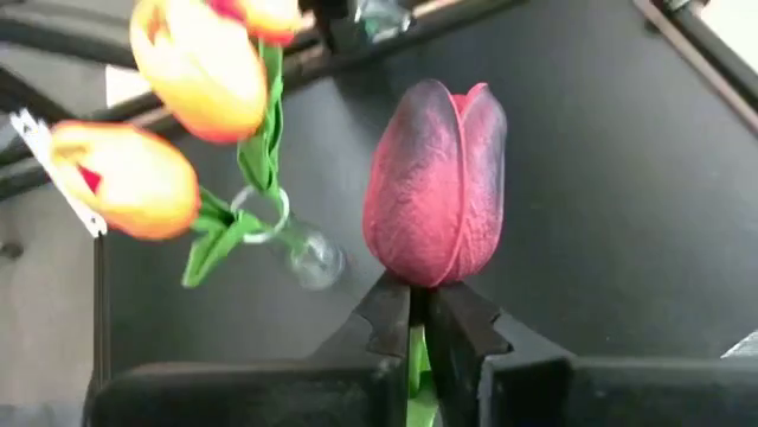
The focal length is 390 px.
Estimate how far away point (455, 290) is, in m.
0.09
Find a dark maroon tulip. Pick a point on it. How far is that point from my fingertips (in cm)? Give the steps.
Where the fingertips would meet: at (424, 280), depth ≈ 10.9 cm
Dark maroon tulip: at (437, 184), depth ≈ 8.7 cm
Ahead = object depth - fingertip depth = 8.7 - 10.9 = -2.2 cm
Right of the fingertips ≈ 0.1 cm
Down from the fingertips ≈ -2.5 cm
Total distance = √(ahead² + right² + down²) = √((-2.2)² + 0.1² + (-2.5)²) = 3.3 cm
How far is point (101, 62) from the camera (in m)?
0.41
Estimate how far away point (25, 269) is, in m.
0.48
